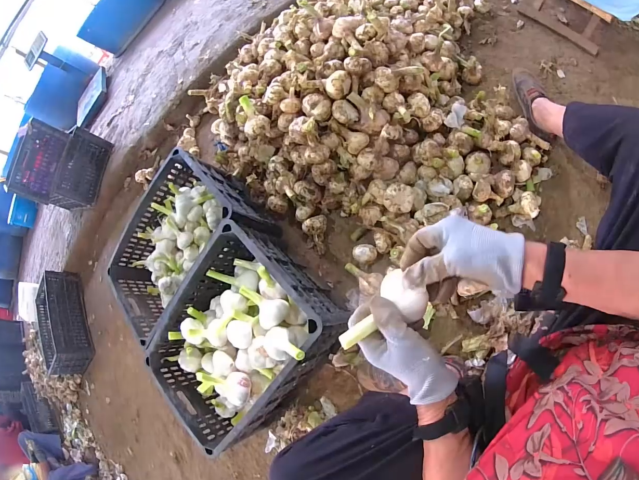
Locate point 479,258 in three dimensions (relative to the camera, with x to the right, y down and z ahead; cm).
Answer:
(14.9, 1.7, 27.4)

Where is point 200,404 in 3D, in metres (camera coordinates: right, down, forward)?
(-0.297, 0.377, 0.651)

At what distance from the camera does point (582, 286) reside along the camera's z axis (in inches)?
8.85

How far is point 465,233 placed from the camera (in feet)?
0.955

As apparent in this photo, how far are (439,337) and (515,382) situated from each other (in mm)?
318

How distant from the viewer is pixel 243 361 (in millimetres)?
588

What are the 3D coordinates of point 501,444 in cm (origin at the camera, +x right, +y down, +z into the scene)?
(16.6, 19.9, 22.4)

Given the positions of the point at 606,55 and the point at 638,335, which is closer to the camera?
the point at 638,335

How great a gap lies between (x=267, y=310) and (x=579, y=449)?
20.18 inches

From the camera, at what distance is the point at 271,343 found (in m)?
0.537

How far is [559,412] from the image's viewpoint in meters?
0.197

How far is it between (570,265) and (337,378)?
58.0 cm

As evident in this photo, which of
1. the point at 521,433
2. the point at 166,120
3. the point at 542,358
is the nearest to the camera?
the point at 521,433

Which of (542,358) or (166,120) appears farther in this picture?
(166,120)

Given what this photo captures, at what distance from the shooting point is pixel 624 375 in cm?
15.7

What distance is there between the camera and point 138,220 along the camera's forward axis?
75.7cm

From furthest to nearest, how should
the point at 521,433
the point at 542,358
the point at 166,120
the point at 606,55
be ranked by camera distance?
the point at 166,120 > the point at 606,55 > the point at 542,358 > the point at 521,433

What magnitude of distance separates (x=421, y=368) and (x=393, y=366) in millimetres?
31

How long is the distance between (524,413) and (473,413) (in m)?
0.092

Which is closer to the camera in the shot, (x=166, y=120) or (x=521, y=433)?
(x=521, y=433)

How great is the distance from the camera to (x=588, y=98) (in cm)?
53.5

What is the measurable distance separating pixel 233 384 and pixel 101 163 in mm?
1013

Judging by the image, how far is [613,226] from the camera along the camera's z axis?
0.916 ft
